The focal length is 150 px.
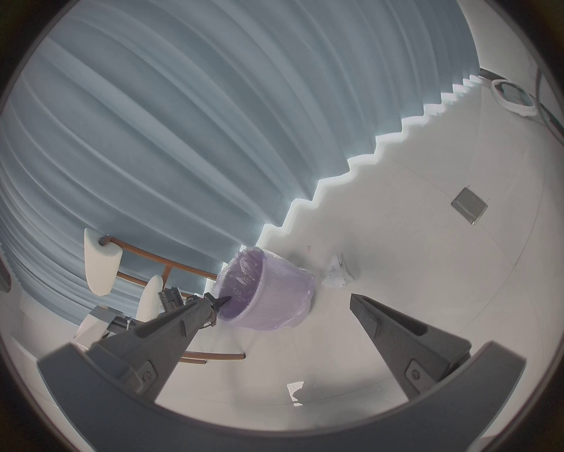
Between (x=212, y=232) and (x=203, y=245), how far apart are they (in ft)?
0.296

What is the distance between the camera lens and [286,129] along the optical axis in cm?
54.8

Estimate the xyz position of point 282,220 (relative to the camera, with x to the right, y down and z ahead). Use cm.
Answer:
(0.6, -3.4, 78.8)

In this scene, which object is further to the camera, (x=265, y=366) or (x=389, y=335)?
(x=265, y=366)

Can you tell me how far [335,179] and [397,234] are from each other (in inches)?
16.91

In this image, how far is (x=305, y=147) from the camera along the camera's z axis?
0.627 metres

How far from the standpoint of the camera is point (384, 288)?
0.417 meters

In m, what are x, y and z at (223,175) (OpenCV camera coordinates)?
(-0.212, -0.189, 0.525)

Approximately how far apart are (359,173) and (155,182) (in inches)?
35.65

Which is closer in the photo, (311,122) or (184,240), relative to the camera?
(311,122)

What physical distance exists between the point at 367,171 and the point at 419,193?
273 mm

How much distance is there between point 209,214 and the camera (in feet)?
2.101

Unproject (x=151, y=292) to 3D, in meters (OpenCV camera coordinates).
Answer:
(-0.541, 0.273, 0.477)

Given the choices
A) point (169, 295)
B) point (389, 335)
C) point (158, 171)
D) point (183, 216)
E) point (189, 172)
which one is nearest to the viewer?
point (389, 335)

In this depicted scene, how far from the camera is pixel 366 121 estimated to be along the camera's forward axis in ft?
1.683

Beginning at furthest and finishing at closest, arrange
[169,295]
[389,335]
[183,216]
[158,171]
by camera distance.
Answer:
[183,216] > [158,171] > [169,295] > [389,335]

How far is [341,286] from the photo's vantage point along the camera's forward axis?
453 millimetres

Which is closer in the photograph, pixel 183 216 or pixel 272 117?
pixel 272 117

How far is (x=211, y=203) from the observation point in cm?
63.9

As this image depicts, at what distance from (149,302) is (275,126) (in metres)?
0.849

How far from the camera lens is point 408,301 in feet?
1.150

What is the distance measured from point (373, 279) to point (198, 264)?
2.974ft

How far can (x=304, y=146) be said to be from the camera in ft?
2.035
